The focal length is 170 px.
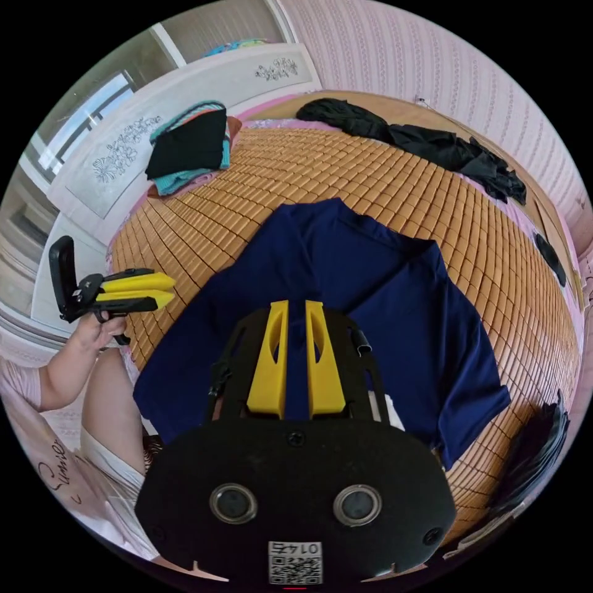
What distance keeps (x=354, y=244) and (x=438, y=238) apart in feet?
0.475

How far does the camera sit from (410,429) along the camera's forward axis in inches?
5.65

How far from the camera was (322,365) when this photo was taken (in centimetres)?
7.3

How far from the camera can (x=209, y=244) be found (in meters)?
0.291

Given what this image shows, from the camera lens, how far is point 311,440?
43 millimetres

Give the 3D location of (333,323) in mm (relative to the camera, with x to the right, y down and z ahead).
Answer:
(21, 12, 94)

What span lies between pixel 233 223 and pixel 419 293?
32.4 cm

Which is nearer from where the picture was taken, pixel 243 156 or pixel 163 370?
pixel 163 370

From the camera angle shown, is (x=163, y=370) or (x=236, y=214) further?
(x=236, y=214)

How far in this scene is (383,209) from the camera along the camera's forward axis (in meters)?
0.242

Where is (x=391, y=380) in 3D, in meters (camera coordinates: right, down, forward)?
(0.111, 0.090, 0.171)

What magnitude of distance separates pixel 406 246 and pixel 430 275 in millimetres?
55

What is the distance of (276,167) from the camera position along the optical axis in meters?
0.334

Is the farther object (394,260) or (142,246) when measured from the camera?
(142,246)

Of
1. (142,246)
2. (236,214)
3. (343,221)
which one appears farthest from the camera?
(142,246)

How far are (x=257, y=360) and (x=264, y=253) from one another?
0.202 meters

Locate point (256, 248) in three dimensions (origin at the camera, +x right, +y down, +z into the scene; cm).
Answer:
(-6.0, -8.3, 25.6)

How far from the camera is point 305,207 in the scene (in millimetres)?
258

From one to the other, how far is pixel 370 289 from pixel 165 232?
48.0cm

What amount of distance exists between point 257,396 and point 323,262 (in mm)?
200

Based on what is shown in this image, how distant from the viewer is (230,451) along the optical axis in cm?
3.9

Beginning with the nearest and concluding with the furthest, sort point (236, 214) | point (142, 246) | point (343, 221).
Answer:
1. point (343, 221)
2. point (236, 214)
3. point (142, 246)

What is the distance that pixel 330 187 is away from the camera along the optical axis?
10.95 inches
